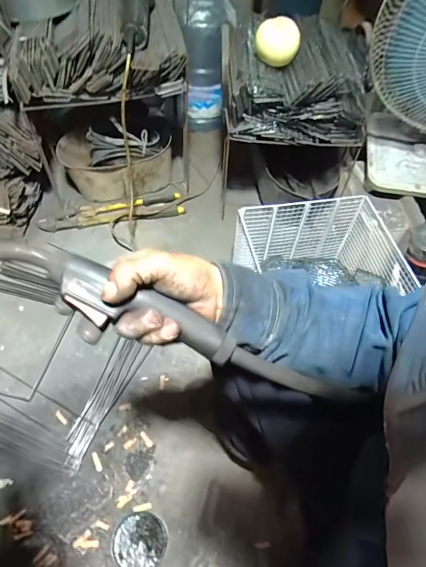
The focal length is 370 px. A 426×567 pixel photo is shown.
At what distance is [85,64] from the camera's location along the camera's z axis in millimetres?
818

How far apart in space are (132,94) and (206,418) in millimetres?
762

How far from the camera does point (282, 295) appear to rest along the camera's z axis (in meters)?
0.34

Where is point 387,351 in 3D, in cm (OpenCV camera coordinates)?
(15.9, 6.2, 34.1)

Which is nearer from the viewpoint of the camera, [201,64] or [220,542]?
[220,542]

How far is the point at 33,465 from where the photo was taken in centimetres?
76.0

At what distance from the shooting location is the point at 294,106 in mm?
818

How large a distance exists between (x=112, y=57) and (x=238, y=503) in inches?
37.77

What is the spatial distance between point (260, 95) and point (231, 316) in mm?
660

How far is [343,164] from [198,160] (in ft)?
1.88

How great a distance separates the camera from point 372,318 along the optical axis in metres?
0.36

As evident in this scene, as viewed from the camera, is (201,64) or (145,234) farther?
(201,64)

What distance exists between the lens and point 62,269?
11.33 inches

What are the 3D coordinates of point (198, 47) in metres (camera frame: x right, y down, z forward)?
(-0.043, -0.704, 1.112)

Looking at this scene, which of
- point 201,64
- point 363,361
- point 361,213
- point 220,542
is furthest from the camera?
point 201,64

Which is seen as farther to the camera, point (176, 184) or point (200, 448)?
point (176, 184)

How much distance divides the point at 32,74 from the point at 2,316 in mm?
576

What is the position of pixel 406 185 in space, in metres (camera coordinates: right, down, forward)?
(0.467, -0.237, 0.903)

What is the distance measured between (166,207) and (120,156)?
20.6 cm

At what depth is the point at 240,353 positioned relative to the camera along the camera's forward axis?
31.4cm

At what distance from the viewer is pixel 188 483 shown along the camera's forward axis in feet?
2.48

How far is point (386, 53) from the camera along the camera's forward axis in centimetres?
73.4

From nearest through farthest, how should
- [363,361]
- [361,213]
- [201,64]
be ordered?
[363,361], [361,213], [201,64]
